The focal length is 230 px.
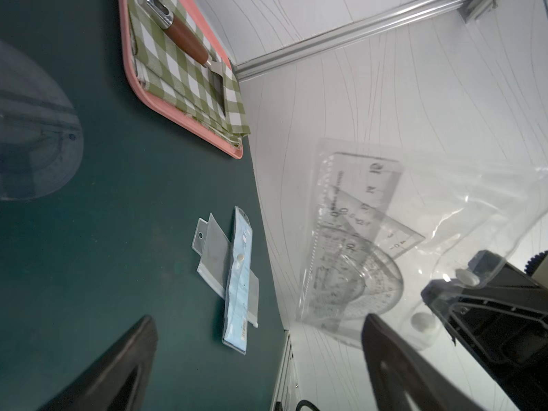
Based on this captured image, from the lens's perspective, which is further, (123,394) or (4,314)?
(4,314)

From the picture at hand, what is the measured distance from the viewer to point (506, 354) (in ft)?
0.532

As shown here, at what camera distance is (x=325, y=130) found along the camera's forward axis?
24.58 inches

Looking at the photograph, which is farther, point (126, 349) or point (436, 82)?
point (436, 82)

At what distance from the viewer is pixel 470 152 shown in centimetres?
56.9

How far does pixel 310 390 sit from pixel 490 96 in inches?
34.04

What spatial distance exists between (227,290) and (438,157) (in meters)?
0.558

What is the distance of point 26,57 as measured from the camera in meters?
0.131

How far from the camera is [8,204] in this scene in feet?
0.375

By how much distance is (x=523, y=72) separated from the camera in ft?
1.771

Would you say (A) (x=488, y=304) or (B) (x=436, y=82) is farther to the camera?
(B) (x=436, y=82)

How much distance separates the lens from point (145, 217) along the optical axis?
0.692ft

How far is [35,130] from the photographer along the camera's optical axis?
131 mm

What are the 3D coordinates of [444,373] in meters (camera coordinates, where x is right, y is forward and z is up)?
(0.420, 0.616, -0.389)

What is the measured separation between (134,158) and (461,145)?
681 millimetres

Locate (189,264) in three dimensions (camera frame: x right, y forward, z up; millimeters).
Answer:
(-102, 270, -65)

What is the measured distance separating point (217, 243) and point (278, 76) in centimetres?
49.7
